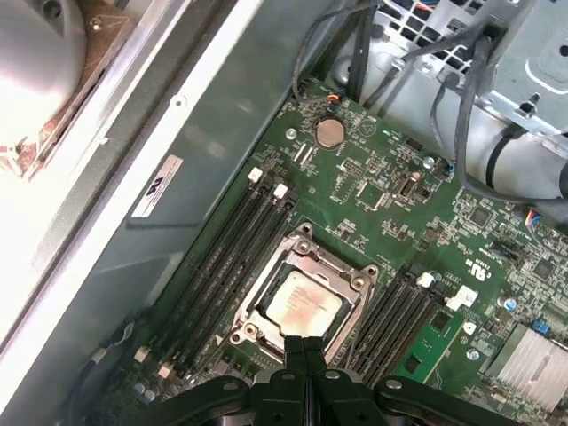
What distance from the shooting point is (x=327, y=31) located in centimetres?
25.0

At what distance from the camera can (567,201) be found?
0.764ft

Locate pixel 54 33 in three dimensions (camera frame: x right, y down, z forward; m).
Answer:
(-0.164, -0.132, 0.251)

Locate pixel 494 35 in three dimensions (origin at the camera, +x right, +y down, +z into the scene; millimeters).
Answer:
(118, -100, 193)

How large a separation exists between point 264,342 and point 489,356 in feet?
0.529

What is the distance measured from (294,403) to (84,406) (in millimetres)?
210

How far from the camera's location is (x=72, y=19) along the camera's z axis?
0.264m

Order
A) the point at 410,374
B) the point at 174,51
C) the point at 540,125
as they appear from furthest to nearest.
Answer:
the point at 410,374 → the point at 540,125 → the point at 174,51

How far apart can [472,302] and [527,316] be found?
0.040 m

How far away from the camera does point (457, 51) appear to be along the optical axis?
240 mm

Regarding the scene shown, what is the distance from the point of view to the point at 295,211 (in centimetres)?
25.5

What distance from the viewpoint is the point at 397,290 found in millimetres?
247

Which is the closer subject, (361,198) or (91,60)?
(361,198)

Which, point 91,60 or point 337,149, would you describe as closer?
point 337,149

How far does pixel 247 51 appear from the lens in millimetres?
148

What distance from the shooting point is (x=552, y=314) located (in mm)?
248

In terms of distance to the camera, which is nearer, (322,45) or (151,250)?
(151,250)

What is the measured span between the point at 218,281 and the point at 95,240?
15.2 cm

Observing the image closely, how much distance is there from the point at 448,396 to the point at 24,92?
0.319m

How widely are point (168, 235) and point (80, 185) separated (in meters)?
0.093

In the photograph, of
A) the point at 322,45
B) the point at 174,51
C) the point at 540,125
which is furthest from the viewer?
the point at 322,45

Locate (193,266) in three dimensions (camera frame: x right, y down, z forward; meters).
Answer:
(-0.064, 0.036, 0.256)

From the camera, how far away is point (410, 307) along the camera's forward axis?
24.7cm
